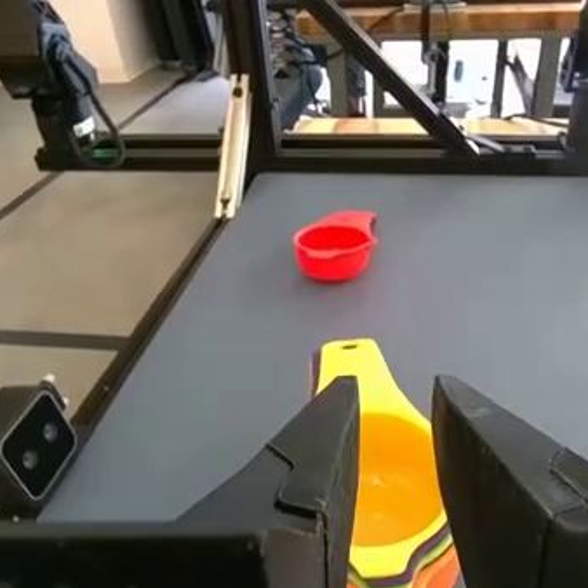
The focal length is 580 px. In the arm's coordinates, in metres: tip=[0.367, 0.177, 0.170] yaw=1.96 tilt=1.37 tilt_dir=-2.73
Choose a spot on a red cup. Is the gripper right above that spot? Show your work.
Red cup: at (334, 247)
Spot straight below the gripper: below the picture
Error right in the picture ≈ -0.035 m
Error up in the picture ≈ 0.343 m
Picture right, in the arm's axes = (cos(yaw), sin(yaw)) = (cos(1.96), sin(1.96)) = (-0.379, 0.925)
Picture up, in the arm's axes = (-sin(yaw), cos(yaw)) = (-0.925, -0.379)
Move = error right * picture right + error up * picture up = -0.035 * (-0.379, 0.925) + 0.343 * (-0.925, -0.379) = (-0.304, -0.162) m
Target = tip + move = (0.367, 0.177) + (-0.304, -0.162) = (0.063, 0.015) m
Distance to move = sqrt((-0.304)^2 + (-0.162)^2) = 0.344 m
Lined up (within 0.02 m)? 0.344 >= 0.02, so no
